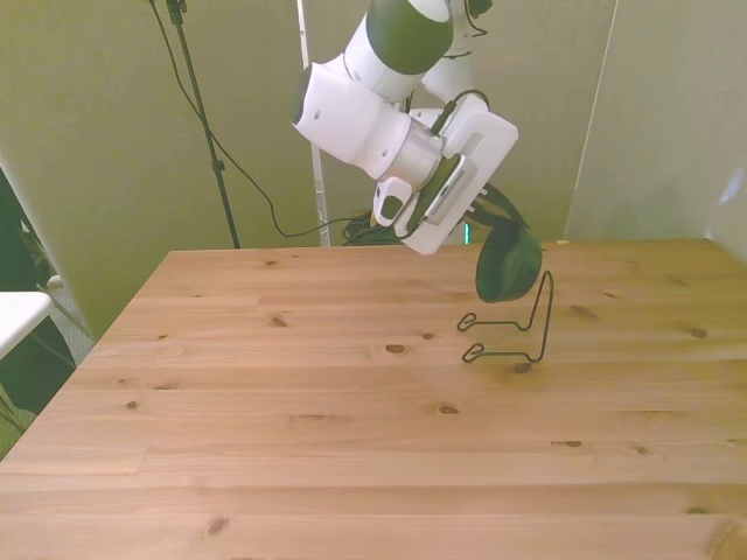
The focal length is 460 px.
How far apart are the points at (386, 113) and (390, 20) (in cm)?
9.3
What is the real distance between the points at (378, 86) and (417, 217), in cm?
16.6
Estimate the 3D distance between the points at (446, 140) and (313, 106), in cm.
16.3
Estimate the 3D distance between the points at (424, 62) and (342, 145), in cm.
12.5
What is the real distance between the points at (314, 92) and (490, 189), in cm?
25.1
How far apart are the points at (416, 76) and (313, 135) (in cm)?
13.6
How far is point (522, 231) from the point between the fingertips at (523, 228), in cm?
1.2
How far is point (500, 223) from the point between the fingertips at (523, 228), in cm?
4.2
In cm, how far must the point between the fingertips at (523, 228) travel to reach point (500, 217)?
4.7
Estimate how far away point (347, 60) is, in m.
0.547
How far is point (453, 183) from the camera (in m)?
0.578
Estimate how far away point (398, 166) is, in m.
0.535
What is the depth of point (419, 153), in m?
0.532
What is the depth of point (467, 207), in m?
0.604
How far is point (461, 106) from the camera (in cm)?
54.3
